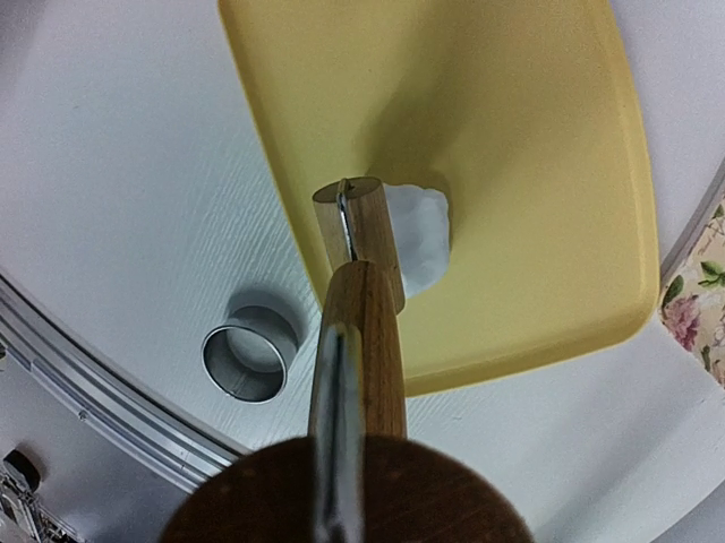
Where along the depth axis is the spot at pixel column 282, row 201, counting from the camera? The camera is 9.0in from the spot at pixel column 282, row 201.
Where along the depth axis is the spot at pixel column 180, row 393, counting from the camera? The camera is 12.2in from the spot at pixel column 180, row 393.
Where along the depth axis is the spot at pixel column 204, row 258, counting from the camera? The camera is 10.2in from the spot at pixel column 204, row 258.
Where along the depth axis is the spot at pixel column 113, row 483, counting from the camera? The camera is 14.6in from the spot at pixel column 113, row 483.
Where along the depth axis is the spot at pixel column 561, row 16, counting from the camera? The camera is 6.7in from the spot at pixel column 561, row 16.
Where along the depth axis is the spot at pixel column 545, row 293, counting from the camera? The camera is 9.0in from the spot at pixel column 545, row 293.
